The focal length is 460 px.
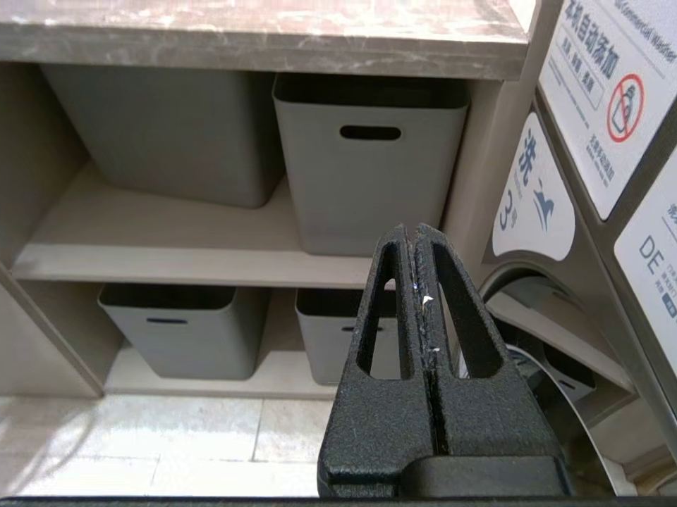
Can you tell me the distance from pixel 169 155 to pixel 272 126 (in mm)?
182

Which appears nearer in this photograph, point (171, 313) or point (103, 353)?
point (171, 313)

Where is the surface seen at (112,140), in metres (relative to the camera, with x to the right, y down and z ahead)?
(-0.383, -0.193, 0.802)

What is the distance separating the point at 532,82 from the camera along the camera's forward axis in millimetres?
411

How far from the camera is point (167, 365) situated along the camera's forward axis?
3.360ft

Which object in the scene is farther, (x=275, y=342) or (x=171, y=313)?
(x=275, y=342)

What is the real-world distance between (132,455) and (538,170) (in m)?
1.019

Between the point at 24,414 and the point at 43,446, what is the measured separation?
9.9 cm

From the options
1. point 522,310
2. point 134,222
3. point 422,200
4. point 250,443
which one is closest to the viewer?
point 522,310

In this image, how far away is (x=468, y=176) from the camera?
572 millimetres

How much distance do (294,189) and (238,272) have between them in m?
0.188

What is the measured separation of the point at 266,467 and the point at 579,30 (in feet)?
3.171

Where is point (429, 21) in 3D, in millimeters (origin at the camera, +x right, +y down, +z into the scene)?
(88, -225, 432)

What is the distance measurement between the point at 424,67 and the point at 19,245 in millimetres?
729

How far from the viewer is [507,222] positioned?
0.402 meters

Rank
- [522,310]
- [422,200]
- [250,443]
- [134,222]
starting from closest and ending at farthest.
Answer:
1. [522,310]
2. [422,200]
3. [134,222]
4. [250,443]

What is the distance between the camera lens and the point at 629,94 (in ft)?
0.701

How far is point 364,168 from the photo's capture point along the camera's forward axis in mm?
632

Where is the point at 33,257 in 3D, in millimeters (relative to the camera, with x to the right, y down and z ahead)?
(-511, 6, 801)

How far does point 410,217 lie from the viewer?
69.1 centimetres

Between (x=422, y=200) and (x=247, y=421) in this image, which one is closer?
(x=422, y=200)

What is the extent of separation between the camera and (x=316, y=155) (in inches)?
24.54

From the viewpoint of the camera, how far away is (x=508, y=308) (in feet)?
1.355
